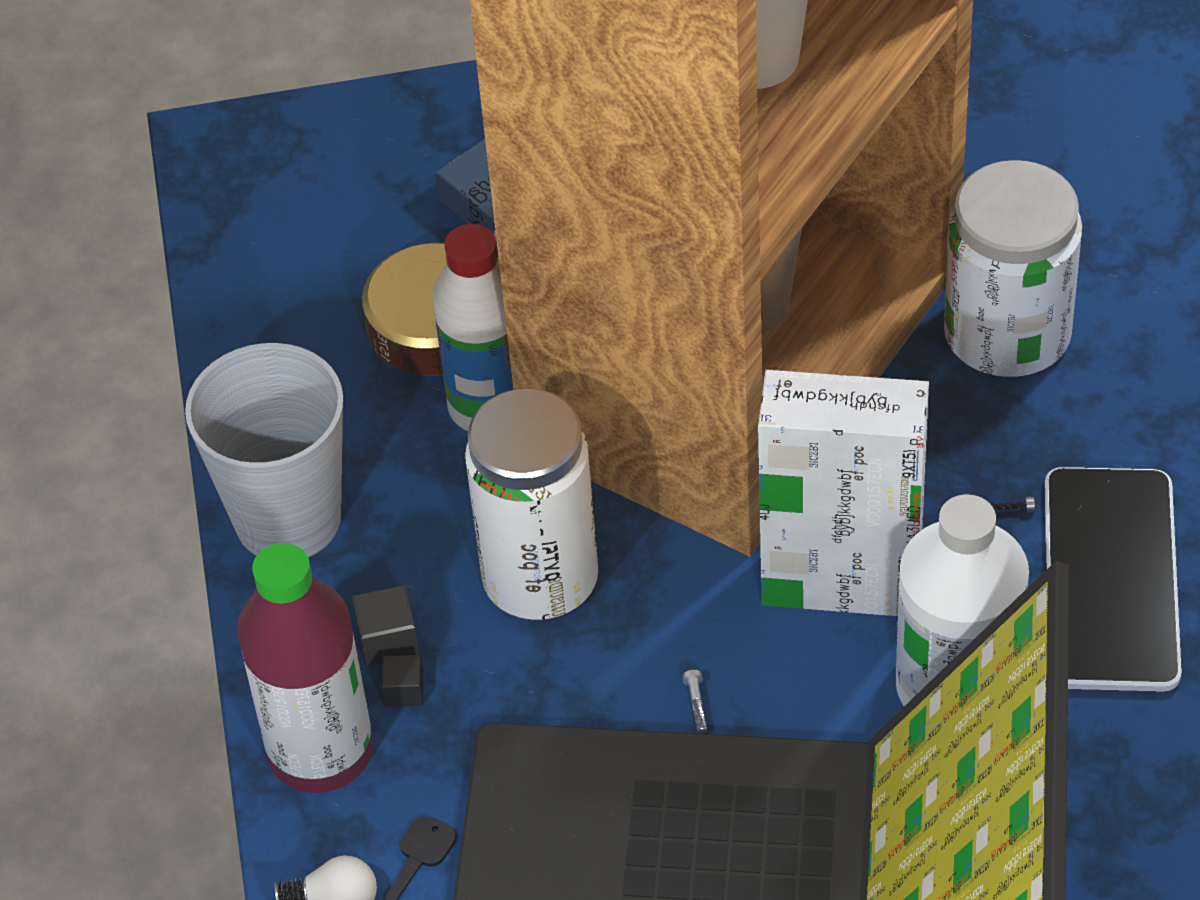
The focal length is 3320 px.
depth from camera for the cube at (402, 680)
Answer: Around 188 cm.
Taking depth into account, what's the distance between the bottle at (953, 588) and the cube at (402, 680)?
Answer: Straight line: 32 cm.
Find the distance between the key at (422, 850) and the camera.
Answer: It's 184 cm away.
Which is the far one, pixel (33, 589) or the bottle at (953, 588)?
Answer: Pixel (33, 589).
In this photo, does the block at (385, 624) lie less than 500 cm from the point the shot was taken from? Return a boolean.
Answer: true
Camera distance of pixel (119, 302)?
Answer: Roughly 318 cm from the viewpoint.
